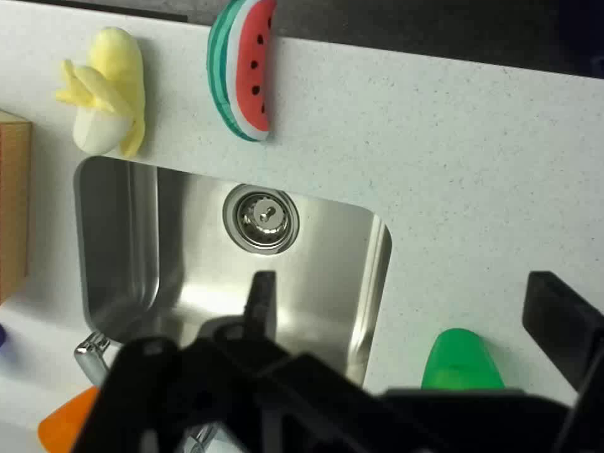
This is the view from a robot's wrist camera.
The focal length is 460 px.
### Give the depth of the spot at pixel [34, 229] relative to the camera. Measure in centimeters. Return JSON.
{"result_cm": 59.6}

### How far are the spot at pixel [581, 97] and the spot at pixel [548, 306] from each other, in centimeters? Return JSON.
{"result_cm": 32.0}

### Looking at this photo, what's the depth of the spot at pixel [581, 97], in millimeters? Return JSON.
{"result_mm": 385}

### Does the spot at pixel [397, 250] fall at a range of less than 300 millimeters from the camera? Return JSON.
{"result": false}

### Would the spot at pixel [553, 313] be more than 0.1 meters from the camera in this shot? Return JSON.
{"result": true}

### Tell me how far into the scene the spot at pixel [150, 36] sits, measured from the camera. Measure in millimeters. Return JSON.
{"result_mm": 463}

